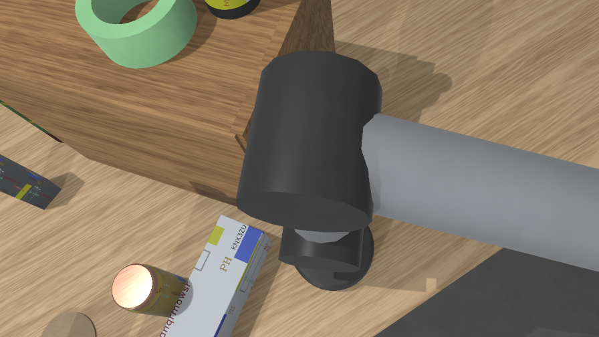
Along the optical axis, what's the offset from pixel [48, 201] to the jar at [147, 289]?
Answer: Something like -224 millimeters.
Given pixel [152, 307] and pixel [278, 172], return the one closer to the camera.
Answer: The closer one is pixel [278, 172].
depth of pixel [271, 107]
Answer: Pixel [271, 107] sits about 288 millimeters away.
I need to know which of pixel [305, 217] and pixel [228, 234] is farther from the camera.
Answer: Pixel [228, 234], by depth.
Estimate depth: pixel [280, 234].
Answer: The depth is 684 millimeters.
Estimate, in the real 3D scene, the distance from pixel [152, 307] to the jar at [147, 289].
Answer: The distance is about 31 millimeters.
